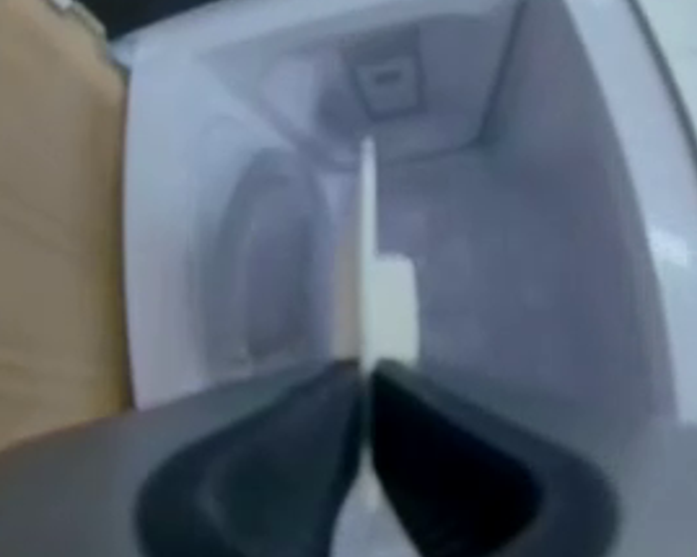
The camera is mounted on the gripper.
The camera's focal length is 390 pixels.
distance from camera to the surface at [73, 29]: 0.134 metres.
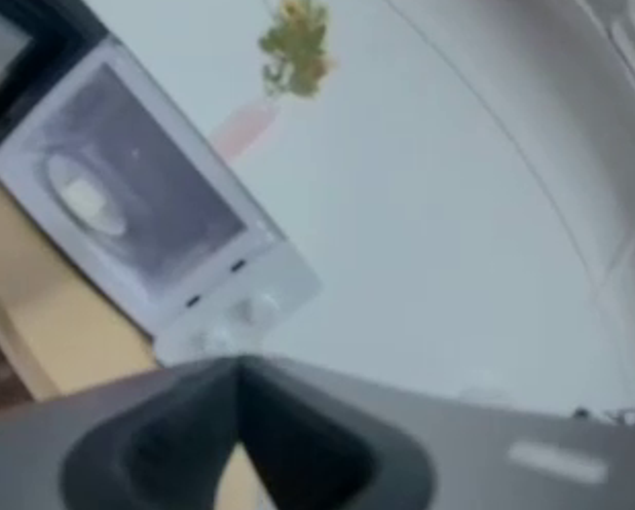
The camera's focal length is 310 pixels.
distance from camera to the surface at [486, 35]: 1.357 metres.
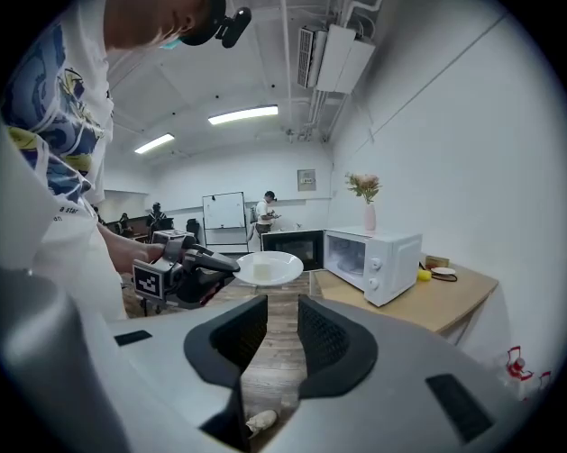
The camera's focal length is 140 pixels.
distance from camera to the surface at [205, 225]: 3.275 metres.
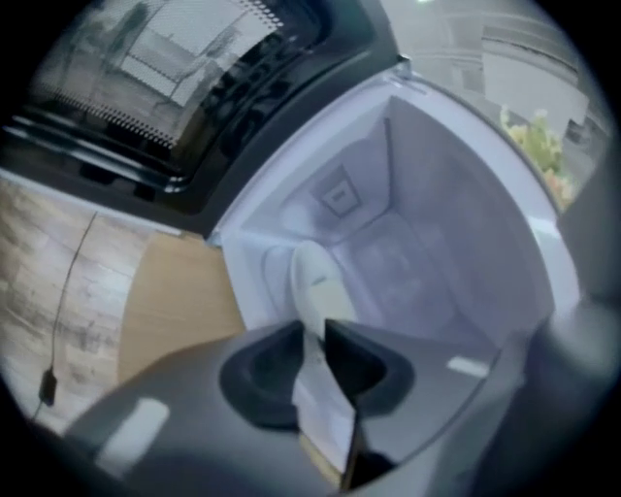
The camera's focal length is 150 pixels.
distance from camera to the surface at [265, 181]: 0.111 metres.
